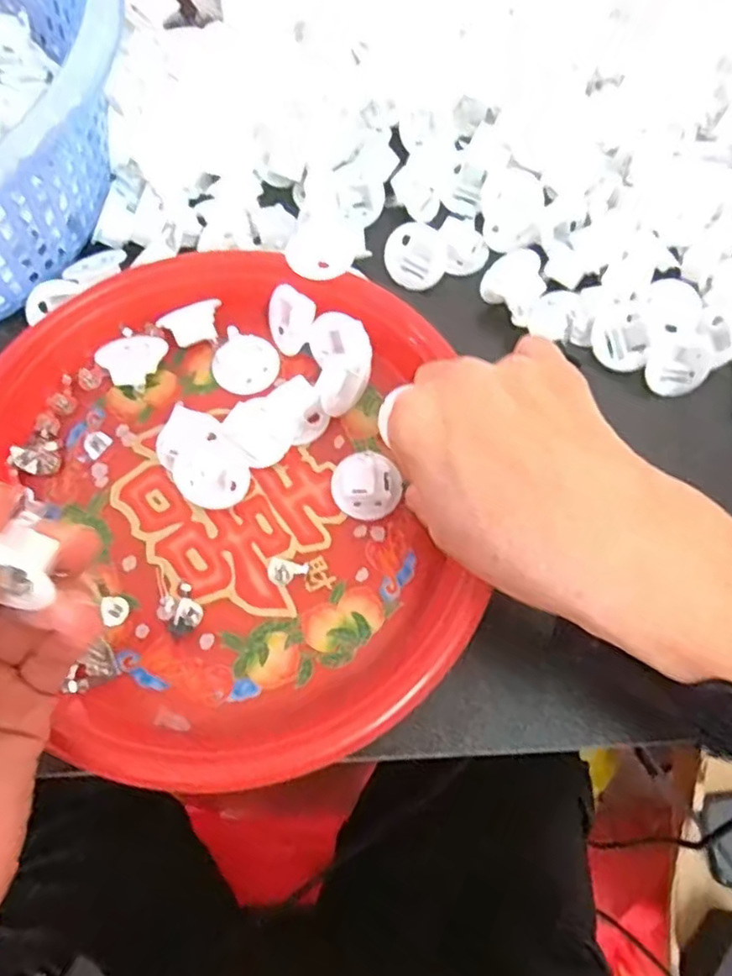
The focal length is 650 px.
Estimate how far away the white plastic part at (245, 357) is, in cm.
32.3
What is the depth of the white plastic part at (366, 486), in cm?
30.1
